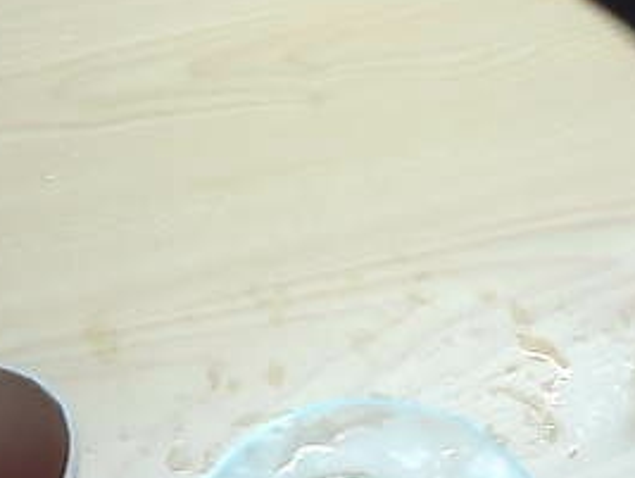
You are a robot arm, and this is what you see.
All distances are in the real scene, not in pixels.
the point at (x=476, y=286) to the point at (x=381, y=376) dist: 2.5 inches
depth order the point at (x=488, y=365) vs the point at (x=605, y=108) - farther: the point at (x=605, y=108)
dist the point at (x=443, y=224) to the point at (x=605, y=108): 4.7 inches
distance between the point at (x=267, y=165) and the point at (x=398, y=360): 5.0 inches
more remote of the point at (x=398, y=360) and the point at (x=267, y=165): the point at (x=267, y=165)
